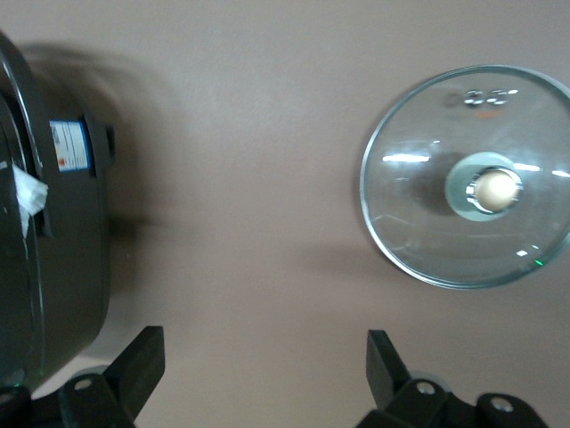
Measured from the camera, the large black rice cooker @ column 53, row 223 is 11.9 inches away.
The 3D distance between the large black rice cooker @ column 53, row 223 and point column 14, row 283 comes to 2.2 inches.
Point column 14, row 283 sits 11.2 inches from the camera.
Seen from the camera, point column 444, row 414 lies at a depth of 3.8 inches.
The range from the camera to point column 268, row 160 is 15.8 inches.
